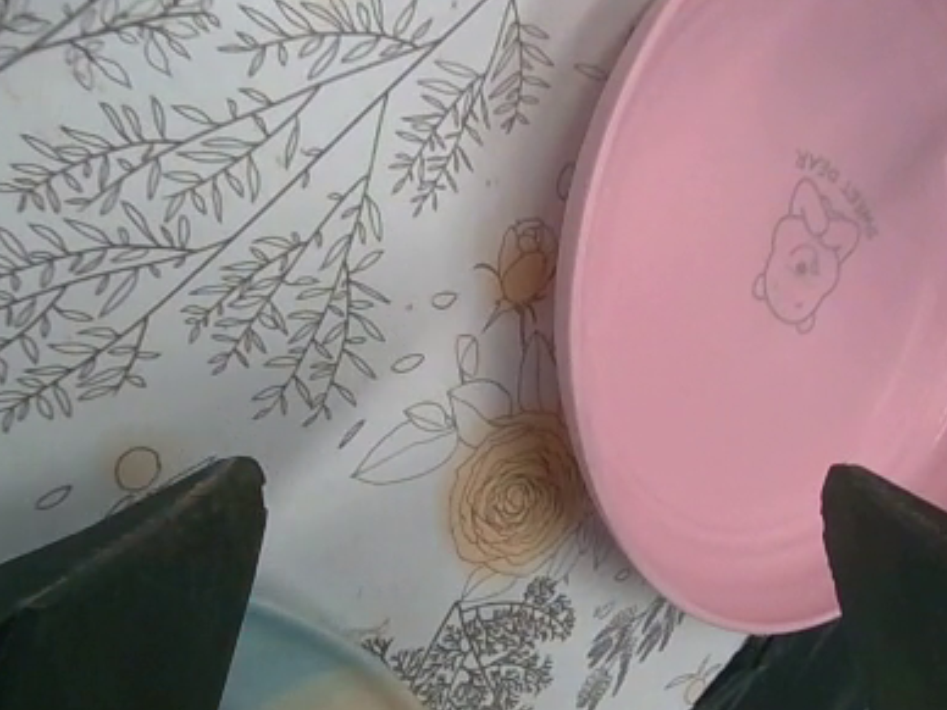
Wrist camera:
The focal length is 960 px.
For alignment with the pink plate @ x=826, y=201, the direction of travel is right.
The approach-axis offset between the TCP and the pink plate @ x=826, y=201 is 12.2 centimetres.
